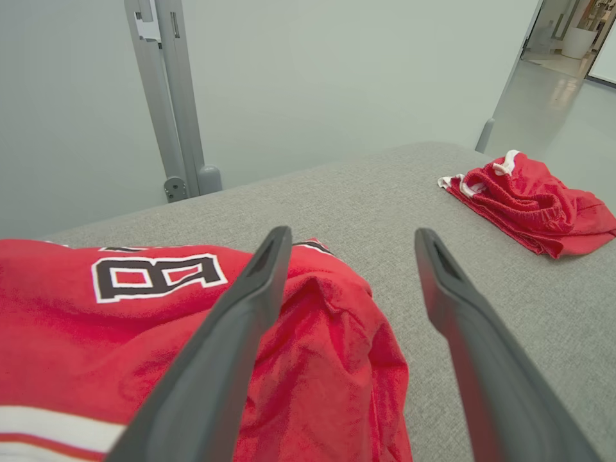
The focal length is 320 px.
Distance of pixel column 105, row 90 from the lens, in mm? 476 mm
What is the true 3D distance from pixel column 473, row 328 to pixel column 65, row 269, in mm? 187 mm
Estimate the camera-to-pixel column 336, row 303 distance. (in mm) 122 mm
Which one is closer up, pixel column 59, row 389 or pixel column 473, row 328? pixel column 473, row 328
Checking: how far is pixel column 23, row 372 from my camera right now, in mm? 143 mm
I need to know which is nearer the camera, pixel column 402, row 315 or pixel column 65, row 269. pixel column 65, row 269
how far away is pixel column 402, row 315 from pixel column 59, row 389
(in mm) 195 mm
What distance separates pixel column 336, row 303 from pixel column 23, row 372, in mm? 141 mm
